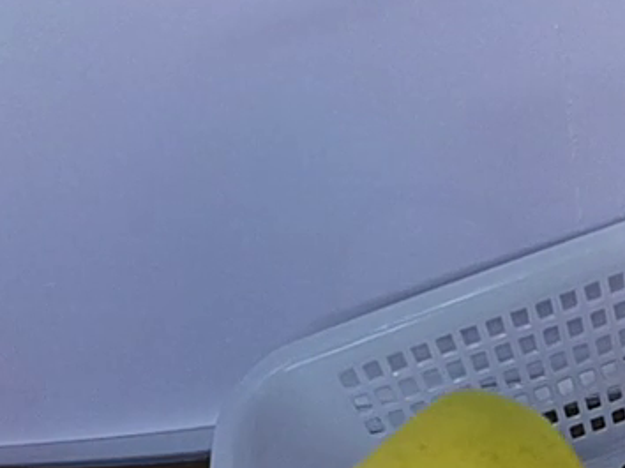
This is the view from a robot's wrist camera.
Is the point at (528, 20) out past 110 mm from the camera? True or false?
True.
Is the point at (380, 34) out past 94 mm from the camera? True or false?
True.
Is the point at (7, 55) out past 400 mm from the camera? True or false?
False.
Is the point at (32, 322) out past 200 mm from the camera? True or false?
True.
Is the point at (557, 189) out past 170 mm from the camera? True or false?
True.
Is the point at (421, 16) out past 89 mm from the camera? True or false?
True.
